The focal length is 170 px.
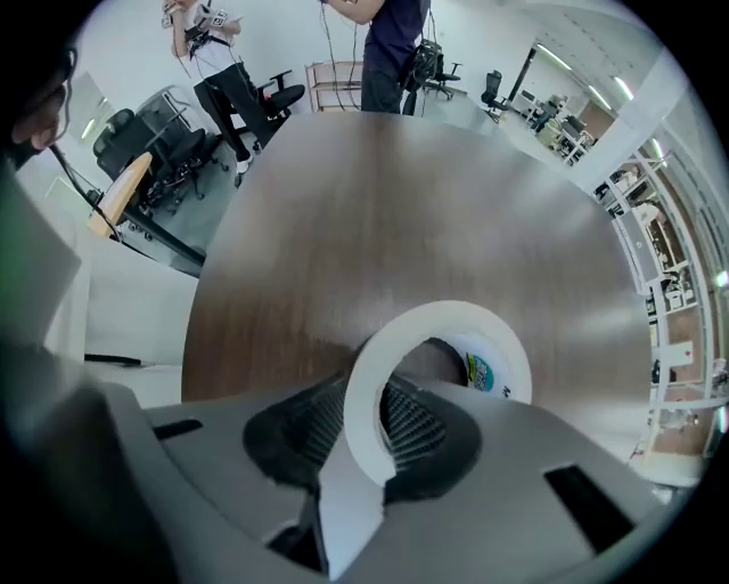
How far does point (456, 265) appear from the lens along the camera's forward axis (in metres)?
0.170

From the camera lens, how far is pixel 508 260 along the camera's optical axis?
174mm

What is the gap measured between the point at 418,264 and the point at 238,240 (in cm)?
20.7

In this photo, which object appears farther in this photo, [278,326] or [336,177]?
[336,177]

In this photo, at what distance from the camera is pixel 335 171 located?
209mm

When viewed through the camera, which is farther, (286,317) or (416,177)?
(416,177)

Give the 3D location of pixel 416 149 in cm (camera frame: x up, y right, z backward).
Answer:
(22.9, 8.8, -22.9)

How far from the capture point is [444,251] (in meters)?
0.175

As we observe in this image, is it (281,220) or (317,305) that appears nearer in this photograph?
(317,305)

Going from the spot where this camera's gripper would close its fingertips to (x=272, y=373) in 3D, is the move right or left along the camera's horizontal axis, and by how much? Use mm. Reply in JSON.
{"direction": "left", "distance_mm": 74}

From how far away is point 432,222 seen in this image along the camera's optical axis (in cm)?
18.5

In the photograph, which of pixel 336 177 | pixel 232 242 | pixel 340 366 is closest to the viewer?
pixel 340 366

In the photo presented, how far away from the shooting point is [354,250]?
0.571 feet

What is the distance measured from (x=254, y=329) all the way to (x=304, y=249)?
0.095 metres

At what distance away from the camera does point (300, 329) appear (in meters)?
0.151

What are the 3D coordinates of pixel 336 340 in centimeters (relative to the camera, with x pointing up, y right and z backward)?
(-4.4, -2.2, -14.9)

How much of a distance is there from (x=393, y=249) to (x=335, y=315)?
8.9 cm

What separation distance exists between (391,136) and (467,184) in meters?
0.156

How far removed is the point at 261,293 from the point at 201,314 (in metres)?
0.077

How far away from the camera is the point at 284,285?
6.42 inches

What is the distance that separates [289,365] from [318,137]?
342mm

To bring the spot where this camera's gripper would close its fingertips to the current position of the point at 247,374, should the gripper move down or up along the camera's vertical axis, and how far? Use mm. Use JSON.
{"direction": "down", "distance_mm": 27}

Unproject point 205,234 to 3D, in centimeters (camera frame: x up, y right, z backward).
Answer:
(46.8, -129.2, -110.7)

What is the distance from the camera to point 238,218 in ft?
0.602

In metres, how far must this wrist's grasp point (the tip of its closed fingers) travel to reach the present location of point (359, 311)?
0.061

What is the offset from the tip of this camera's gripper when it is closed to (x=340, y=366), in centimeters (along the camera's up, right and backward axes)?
(-1.3, -1.2, -3.8)

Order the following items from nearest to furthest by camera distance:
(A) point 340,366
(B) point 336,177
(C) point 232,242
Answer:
(A) point 340,366 → (C) point 232,242 → (B) point 336,177
